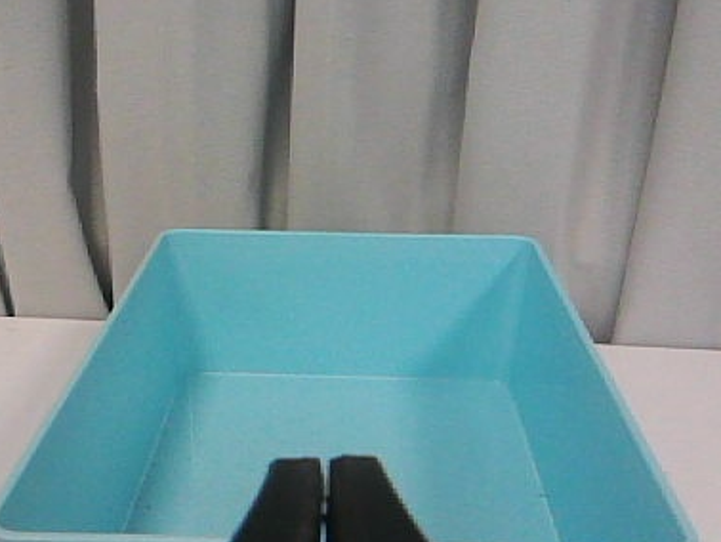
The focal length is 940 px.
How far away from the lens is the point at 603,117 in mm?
611

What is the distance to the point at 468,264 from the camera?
58.4 centimetres

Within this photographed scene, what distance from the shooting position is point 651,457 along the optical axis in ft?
1.160

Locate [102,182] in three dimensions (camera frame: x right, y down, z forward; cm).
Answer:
(-17.8, -6.1, 64.4)

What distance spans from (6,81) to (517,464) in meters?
0.397

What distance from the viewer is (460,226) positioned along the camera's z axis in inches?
24.83

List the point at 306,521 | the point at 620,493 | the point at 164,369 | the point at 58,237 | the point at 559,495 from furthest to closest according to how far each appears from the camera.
the point at 58,237
the point at 164,369
the point at 559,495
the point at 620,493
the point at 306,521

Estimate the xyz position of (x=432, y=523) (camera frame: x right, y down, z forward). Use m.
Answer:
(0.036, 0.126, 0.468)

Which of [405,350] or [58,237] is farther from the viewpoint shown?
[58,237]

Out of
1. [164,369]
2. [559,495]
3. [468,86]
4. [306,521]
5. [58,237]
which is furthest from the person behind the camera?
[58,237]

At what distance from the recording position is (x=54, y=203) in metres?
0.640

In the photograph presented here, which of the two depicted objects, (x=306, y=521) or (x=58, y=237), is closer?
(x=306, y=521)

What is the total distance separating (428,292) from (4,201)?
298 millimetres

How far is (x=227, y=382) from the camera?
59.8 cm

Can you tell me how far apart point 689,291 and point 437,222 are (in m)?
0.173

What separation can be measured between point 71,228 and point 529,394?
33.3cm

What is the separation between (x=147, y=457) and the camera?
510mm

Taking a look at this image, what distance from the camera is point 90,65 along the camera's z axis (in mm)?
615

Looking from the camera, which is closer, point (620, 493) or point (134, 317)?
point (620, 493)

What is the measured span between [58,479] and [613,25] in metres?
0.416

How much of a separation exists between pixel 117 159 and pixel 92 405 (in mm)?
251

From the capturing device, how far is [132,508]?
47.1 cm

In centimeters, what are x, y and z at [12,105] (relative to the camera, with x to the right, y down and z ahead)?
(-22.7, -10.7, 60.9)
